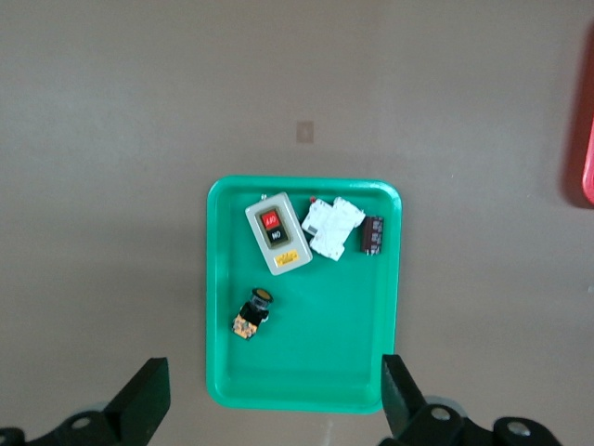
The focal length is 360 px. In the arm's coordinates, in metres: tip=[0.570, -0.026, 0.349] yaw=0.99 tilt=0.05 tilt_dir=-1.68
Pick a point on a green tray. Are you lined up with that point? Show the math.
Green tray: pixel (307, 372)
Going straight down, the gripper lands at: (302, 249)
Gap right in the image ≈ 0.002 m
Gap up in the image ≈ -0.193 m
Image right, in the arm's axes = (cos(yaw), sin(yaw)) = (cos(0.99), sin(0.99)) = (0.549, 0.836)
Image up, in the arm's axes = (-sin(yaw), cos(yaw)) = (-0.836, 0.549)
Move = gap right × image right + gap up × image up = 0.002 × (0.549, 0.836) + (-0.193) × (-0.836, 0.549) = (0.162, -0.104) m
Target = tip + move = (0.570, -0.026) + (0.162, -0.104) = (0.732, -0.130) m
Length of the move = √(0.162² + (-0.104)²) = 0.193 m
Lined up (within 0.02 m)? 0.193 ≥ 0.02, so no
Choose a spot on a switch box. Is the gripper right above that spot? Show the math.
Switch box: pixel (278, 234)
Going straight down, the gripper lands at: (302, 249)
Gap right in the image ≈ -0.030 m
Gap up in the image ≈ 0.020 m
Image right, in the arm's axes = (cos(yaw), sin(yaw)) = (cos(0.99), sin(0.99)) = (0.549, 0.836)
Image up, in the arm's axes = (-sin(yaw), cos(yaw)) = (-0.836, 0.549)
Move = gap right × image right + gap up × image up = -0.030 × (0.549, 0.836) + 0.020 × (-0.836, 0.549) = (-0.033, -0.014) m
Target = tip + move = (0.570, -0.026) + (-0.033, -0.014) = (0.537, -0.040) m
Length of the move = √((-0.033)² + (-0.014)²) = 0.036 m
Lined up (within 0.02 m)? 0.036 ≥ 0.02, so no
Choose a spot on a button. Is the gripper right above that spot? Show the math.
Button: pixel (251, 314)
Going straight down, the gripper lands at: (302, 249)
Gap right in the image ≈ -0.073 m
Gap up in the image ≈ -0.095 m
Image right, in the arm's axes = (cos(yaw), sin(yaw)) = (cos(0.99), sin(0.99)) = (0.549, 0.836)
Image up, in the arm's axes = (-sin(yaw), cos(yaw)) = (-0.836, 0.549)
Move = gap right × image right + gap up × image up = -0.073 × (0.549, 0.836) + (-0.095) × (-0.836, 0.549) = (0.039, -0.113) m
Target = tip + move = (0.570, -0.026) + (0.039, -0.113) = (0.609, -0.139) m
Length of the move = √(0.039² + (-0.113)²) = 0.120 m
Lined up (within 0.02 m)? 0.120 ≥ 0.02, so no
